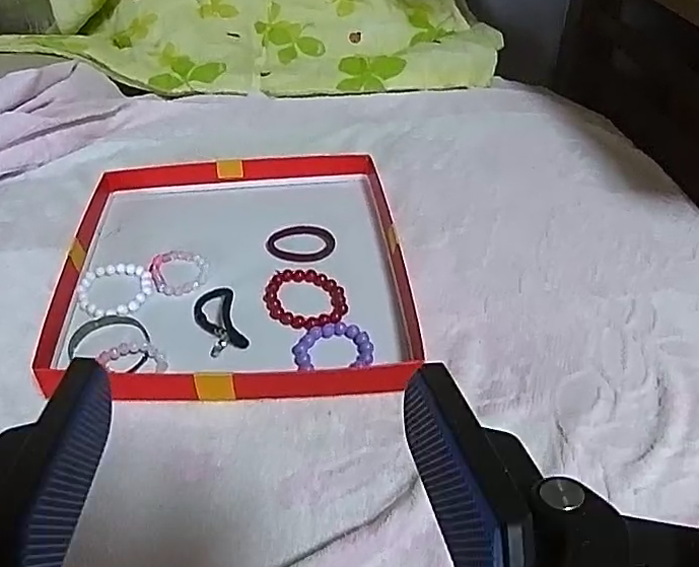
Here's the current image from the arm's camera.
Input: What distance separates the red shallow box at (x=212, y=387) from the surface at (x=151, y=95), in inches?
Output: Best guess: 21.0 inches.
Input: Depth reading at the red shallow box at (x=212, y=387), in inches?
Output: 15.8 inches, roughly.
Input: Any idea how far the surface at (x=411, y=79) is from the surface at (x=145, y=128), in inches?
Output: 14.1 inches or so.
Input: Which one is less deep in the scene, the surface at (x=145, y=128) or the surface at (x=208, y=369)?
Output: The surface at (x=208, y=369) sits closer.
Input: Guess how far the surface at (x=151, y=95) is from the lens. Report lengths in inches.
Output: I'd estimate 31.0 inches.
Input: The surface at (x=223, y=489) is how far from the camera, in inches?
Output: 14.2 inches.
Input: Which one is farther, camera-wise: the surface at (x=588, y=227) or the surface at (x=411, y=79)?
Output: The surface at (x=411, y=79) is farther.
